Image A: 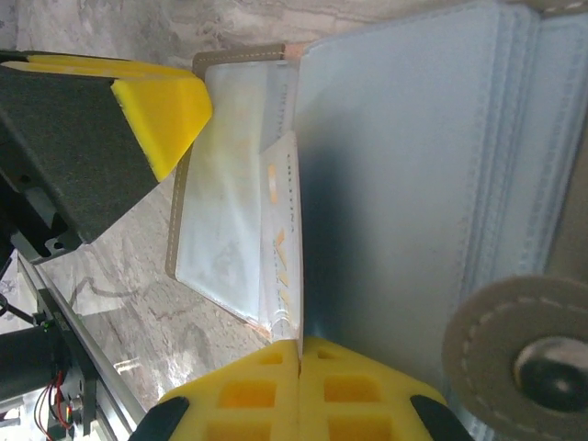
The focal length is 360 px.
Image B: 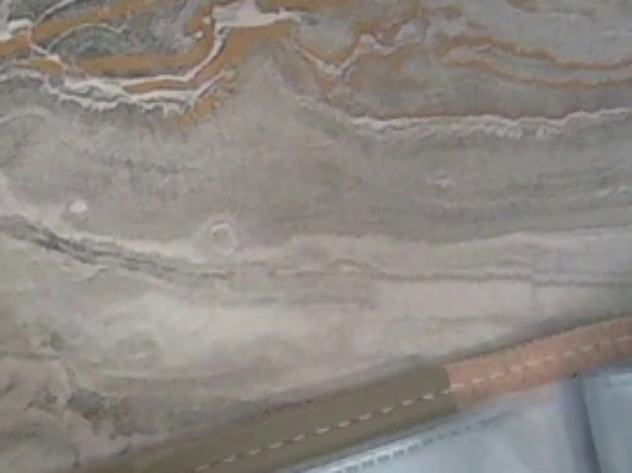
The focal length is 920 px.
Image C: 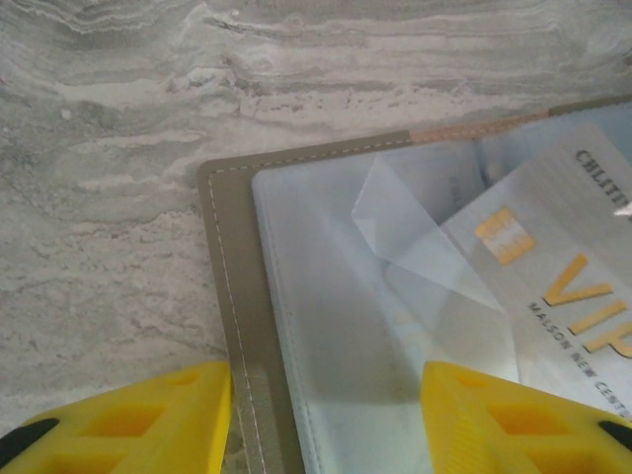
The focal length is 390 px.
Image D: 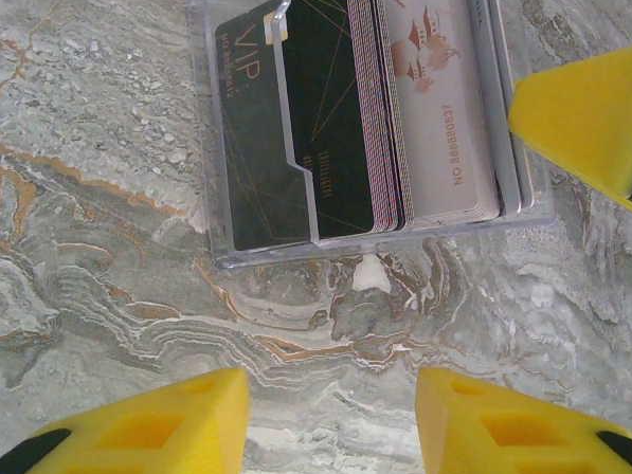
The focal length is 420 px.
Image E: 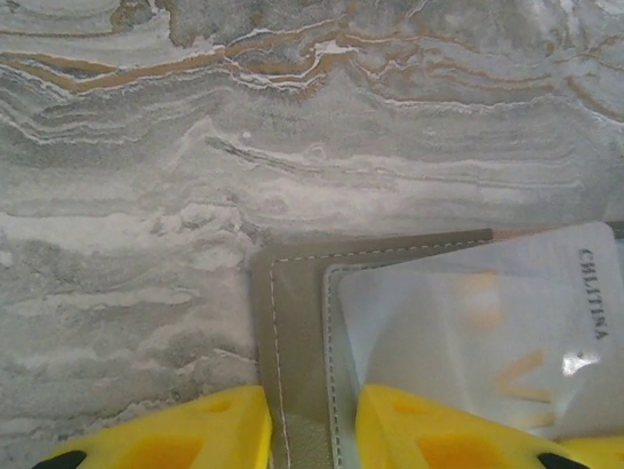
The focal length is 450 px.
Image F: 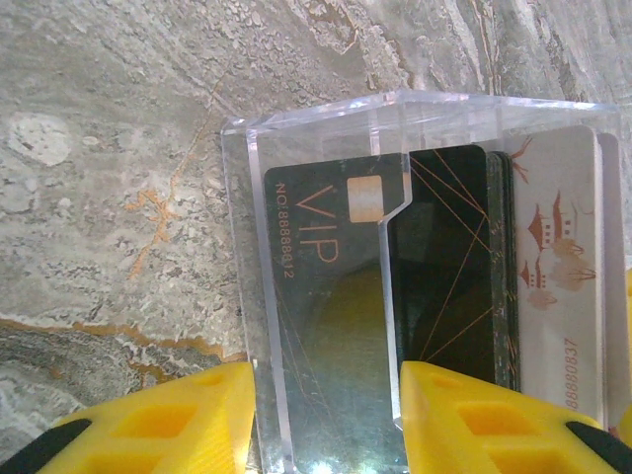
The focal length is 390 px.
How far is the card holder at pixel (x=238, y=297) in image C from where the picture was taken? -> Looks like 4 inches.
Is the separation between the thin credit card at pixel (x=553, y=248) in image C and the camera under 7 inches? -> Yes
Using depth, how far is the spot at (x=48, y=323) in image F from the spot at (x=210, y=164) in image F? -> About 2 inches, straight-line.
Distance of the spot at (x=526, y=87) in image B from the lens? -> Close to 5 inches.
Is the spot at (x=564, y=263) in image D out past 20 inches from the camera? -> No
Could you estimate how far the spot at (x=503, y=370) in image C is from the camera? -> Roughly 4 inches.
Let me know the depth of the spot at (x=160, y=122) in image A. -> 5 inches from the camera.
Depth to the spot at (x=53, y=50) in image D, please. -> Around 5 inches.
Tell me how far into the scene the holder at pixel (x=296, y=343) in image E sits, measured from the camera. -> 4 inches.
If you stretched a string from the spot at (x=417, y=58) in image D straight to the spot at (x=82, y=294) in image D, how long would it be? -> 5 inches or so.
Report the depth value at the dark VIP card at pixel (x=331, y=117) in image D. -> Roughly 5 inches from the viewpoint.
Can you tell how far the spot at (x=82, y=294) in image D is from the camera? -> Its depth is about 5 inches.
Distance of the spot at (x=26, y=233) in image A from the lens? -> Around 5 inches.
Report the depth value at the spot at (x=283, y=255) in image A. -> The camera is 4 inches from the spot at (x=283, y=255) in image A.
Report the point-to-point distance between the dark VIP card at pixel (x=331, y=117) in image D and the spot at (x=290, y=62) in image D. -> About 1 inch apart.
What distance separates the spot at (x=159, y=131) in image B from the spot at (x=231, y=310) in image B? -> Somewhere around 1 inch.
